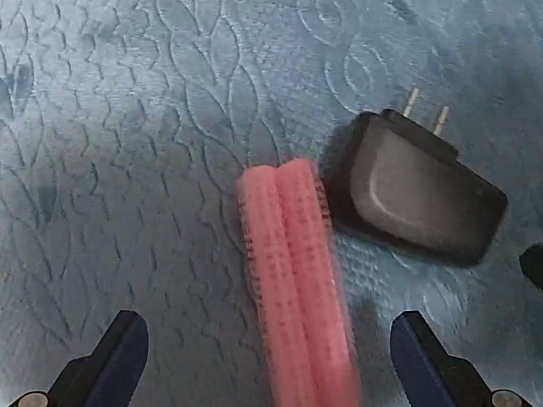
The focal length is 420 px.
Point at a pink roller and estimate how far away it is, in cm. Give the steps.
Location: (284, 216)
Edges: (261, 329), (345, 311)
Span in pixels = √((345 - 261)² + (329 - 311)²) = 86 px
Physical span ≈ 2.5 cm
Depth = focal length · physical span / span in pixels = 420 · 2.5 / 86 = 12.2 cm
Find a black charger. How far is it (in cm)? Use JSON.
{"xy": [401, 188], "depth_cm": 11.8}
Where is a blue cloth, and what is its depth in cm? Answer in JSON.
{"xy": [5, 145], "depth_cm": 13.6}
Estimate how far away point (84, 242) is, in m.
0.135
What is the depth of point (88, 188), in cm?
13.6
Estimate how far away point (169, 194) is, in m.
0.138
